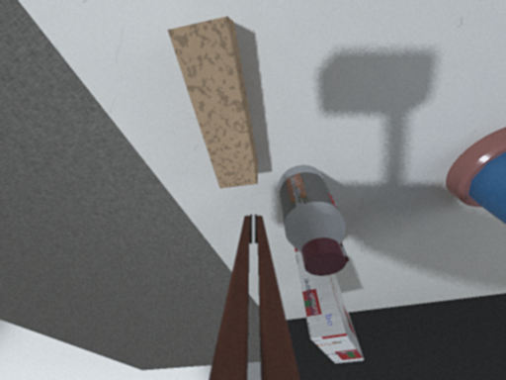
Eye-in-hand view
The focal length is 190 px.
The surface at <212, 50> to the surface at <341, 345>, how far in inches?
11.1 in
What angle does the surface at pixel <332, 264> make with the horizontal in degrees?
0°
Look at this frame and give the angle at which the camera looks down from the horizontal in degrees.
53°
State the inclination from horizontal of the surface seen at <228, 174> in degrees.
0°
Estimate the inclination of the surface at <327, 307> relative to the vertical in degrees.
0°
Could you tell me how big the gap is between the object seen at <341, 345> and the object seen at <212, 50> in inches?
5.4 in
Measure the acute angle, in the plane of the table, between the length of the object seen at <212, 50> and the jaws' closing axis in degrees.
81°
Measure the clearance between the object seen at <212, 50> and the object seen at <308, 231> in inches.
1.2 in
